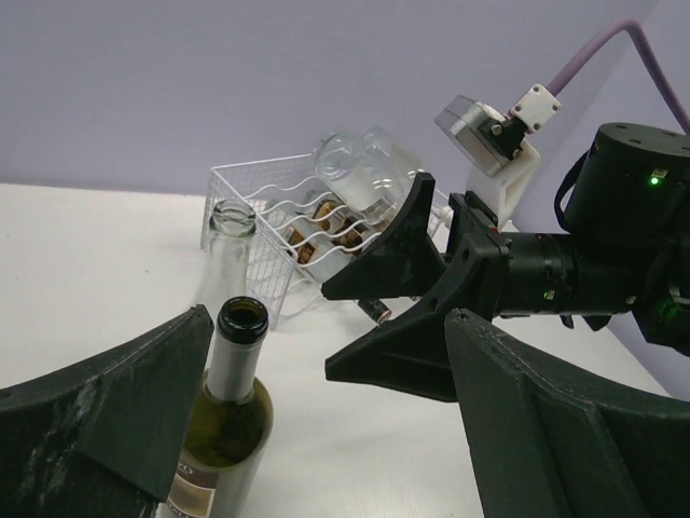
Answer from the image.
Taking the top-left corner as the origin, which would have the minimum y pixel coordinate, the dark cap at pixel x=243, y=317 or the bottle at pixel x=231, y=423? the dark cap
Which image direction, left or right, takes a centred tool away from the bottle at pixel x=231, y=423? right
